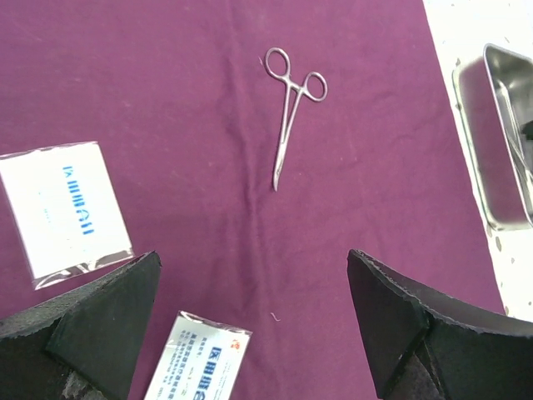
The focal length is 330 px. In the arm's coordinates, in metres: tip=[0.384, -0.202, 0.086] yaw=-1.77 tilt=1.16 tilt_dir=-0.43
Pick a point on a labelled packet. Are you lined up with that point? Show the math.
Labelled packet: at (201, 360)
Going straight down, the gripper lands at: (206, 265)
Error right in the picture ≈ -0.003 m
Error up in the picture ≈ -0.055 m
Picture right, in the arm's axes = (cos(yaw), sin(yaw)) = (cos(-1.77), sin(-1.77)) = (-0.198, -0.980)
Picture up, in the arm's axes = (-sin(yaw), cos(yaw)) = (0.980, -0.198)
Move = error right × picture right + error up × picture up = -0.003 × (-0.198, -0.980) + (-0.055) × (0.980, -0.198) = (-0.053, 0.014) m
Goal = tip + move = (0.384, -0.202) + (-0.053, 0.014) = (0.331, -0.188) m
Length of the move = √((-0.053)² + 0.014²) = 0.055 m
Lined up (within 0.02 m)? 0.055 ≥ 0.02, so no
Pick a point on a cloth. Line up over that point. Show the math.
Cloth: at (161, 81)
Going straight down, the gripper lands at: (206, 265)
Error right in the picture ≈ -0.039 m
Error up in the picture ≈ 0.121 m
Picture right, in the arm's axes = (cos(yaw), sin(yaw)) = (cos(-1.77), sin(-1.77)) = (-0.198, -0.980)
Picture up, in the arm's axes = (-sin(yaw), cos(yaw)) = (0.980, -0.198)
Move = error right × picture right + error up × picture up = -0.039 × (-0.198, -0.980) + 0.121 × (0.980, -0.198) = (0.126, 0.014) m
Goal = tip + move = (0.384, -0.202) + (0.126, 0.014) = (0.510, -0.188) m
Length of the move = √(0.126² + 0.014²) = 0.127 m
Lined up to begin with (within 0.02 m)? 0.127 ≥ 0.02, so no
